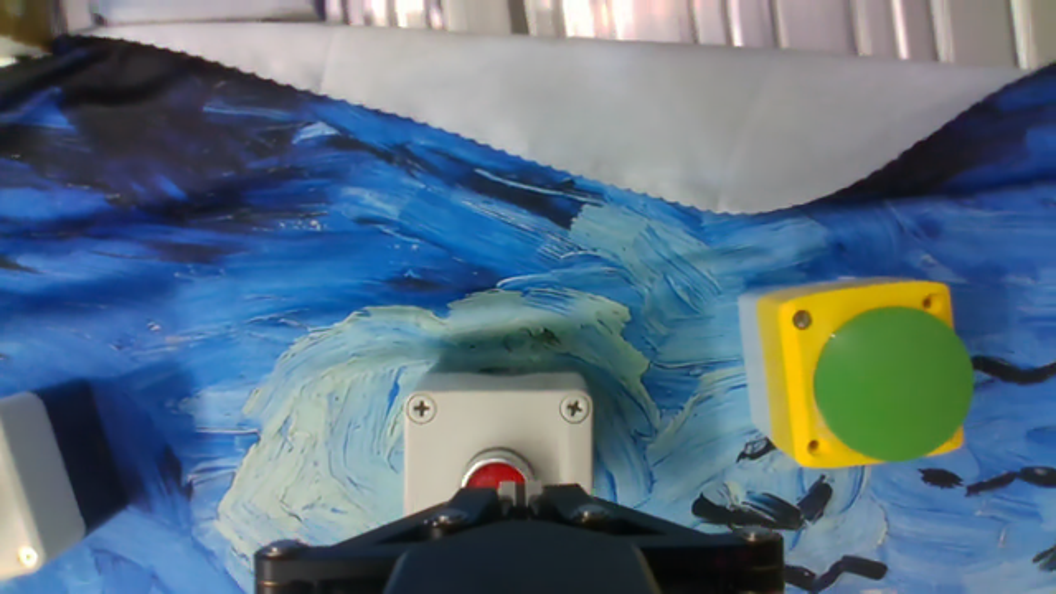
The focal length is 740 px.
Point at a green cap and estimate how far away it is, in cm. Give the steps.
Position in the image: (893, 373)
Edges: (815, 384), (972, 384)
Size in the image = 972 - 815 = 157 px
Physical size ~ 6.1 cm
Depth = focal length * physical size / size in the image = 740 * 6.1 / 157 = 28.8 cm
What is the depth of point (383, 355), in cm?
36.7
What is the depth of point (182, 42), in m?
0.343
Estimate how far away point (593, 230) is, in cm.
36.7
